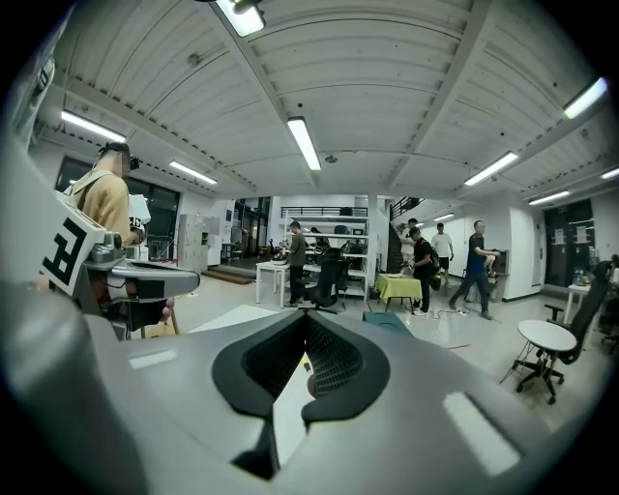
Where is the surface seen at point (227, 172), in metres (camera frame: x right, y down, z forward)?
(-1.991, -1.731, 3.175)

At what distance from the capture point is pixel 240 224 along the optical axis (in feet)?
16.499

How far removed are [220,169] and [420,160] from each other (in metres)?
4.290

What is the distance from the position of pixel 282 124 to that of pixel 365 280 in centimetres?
337.6

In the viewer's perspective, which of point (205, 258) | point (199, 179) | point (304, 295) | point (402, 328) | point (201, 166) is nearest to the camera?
point (402, 328)

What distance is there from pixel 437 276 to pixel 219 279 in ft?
17.347

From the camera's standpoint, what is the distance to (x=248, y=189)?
4.054 meters

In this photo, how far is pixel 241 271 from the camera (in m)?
4.518

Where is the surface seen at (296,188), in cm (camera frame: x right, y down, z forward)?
(-34.1, -158.6, 412.4)

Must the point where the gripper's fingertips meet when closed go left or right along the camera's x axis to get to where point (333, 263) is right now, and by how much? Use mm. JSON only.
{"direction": "right", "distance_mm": 345}

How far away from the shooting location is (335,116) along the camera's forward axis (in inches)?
64.27

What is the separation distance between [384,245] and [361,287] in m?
2.434

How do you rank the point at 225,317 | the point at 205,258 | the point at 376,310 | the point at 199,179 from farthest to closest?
the point at 205,258
the point at 199,179
the point at 376,310
the point at 225,317

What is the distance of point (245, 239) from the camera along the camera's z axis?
5108 millimetres

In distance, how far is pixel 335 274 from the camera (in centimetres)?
203.6

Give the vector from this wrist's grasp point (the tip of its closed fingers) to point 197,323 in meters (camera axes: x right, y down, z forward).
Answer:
(-1.574, 1.112, 1.544)

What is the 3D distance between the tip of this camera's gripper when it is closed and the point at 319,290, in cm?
193.9

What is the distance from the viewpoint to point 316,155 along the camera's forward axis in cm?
206.7

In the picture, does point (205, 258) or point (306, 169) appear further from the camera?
point (205, 258)

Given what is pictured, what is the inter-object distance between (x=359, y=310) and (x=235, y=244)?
177.44 inches

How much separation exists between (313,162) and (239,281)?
11.225 feet

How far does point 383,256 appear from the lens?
504.4 cm

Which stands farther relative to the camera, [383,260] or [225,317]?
[383,260]

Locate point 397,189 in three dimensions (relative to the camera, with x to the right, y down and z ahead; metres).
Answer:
(2.340, -1.380, 3.401)

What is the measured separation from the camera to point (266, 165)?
10.133ft

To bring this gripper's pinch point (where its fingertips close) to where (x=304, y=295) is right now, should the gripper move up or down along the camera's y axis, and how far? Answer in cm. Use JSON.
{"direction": "down", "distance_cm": 70.8}

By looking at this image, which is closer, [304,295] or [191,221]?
[304,295]
